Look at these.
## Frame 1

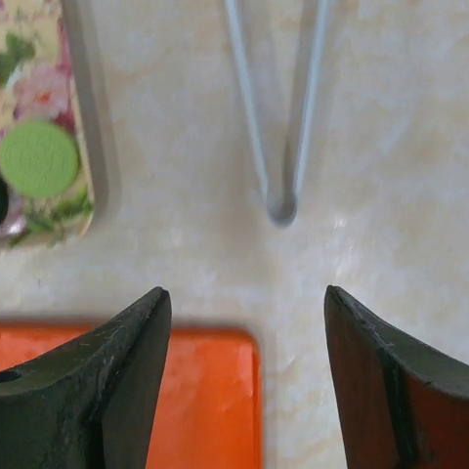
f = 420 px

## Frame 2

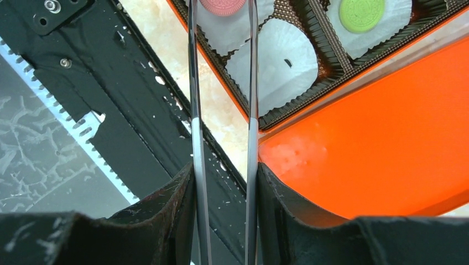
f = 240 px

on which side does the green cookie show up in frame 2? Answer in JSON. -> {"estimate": "right"}
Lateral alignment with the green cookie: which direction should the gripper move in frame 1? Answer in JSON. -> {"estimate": "left"}
